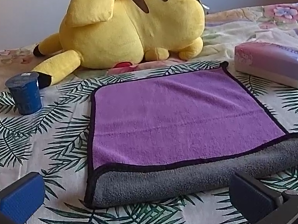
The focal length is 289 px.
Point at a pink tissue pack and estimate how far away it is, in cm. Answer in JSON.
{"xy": [273, 64], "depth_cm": 49.6}
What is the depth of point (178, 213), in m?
0.280
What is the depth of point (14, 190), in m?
0.107
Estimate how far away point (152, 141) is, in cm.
38.9
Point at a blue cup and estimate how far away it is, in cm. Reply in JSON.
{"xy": [25, 92], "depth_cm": 48.1}
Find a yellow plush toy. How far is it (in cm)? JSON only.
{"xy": [132, 25], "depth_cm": 67.0}
